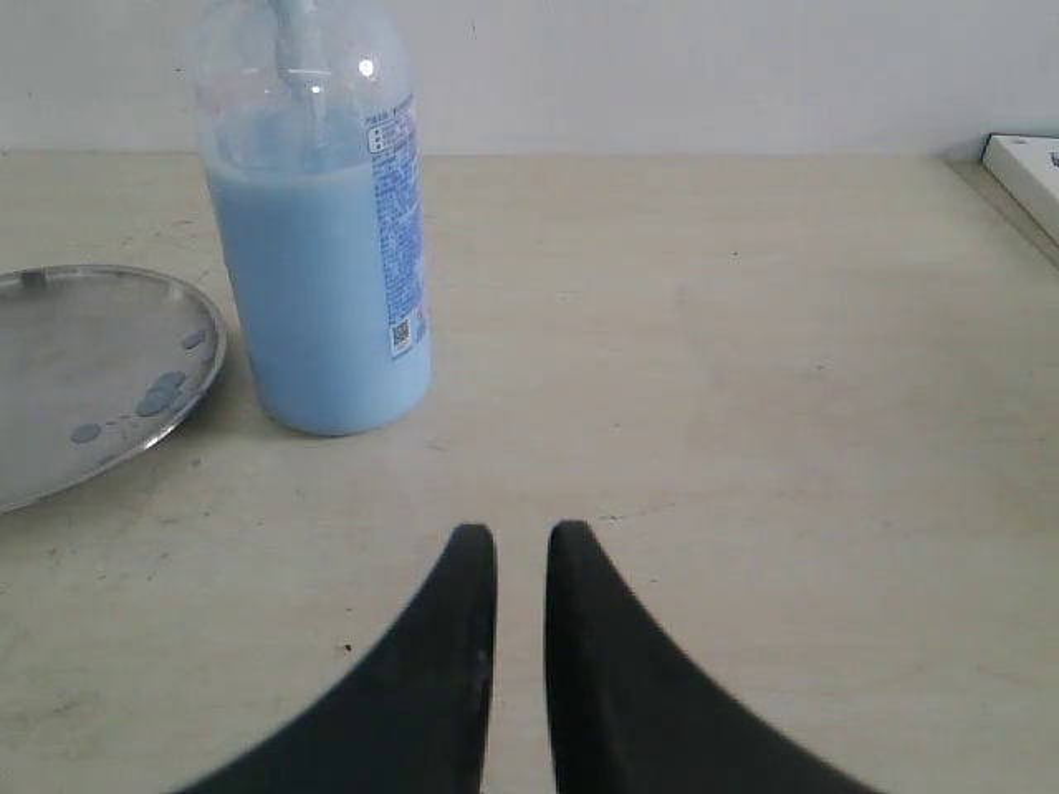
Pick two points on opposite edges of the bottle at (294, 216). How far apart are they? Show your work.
Real span ≈ 8.4 cm
Edges: (218, 223), (419, 206)
Span in the image = sqrt((419 - 218)^2 + (223 - 206)^2) = 202 px
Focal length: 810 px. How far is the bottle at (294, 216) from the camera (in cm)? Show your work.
Distance from the camera = focal length * real span / span in the image = 810 * 8.4 / 202 = 33.7 cm
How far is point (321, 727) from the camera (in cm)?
6.7
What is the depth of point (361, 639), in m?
0.309
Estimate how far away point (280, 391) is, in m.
0.390
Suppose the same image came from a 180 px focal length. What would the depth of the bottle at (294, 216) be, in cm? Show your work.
Distance from the camera = focal length * real span / span in the image = 180 * 8.4 / 202 = 7.5 cm
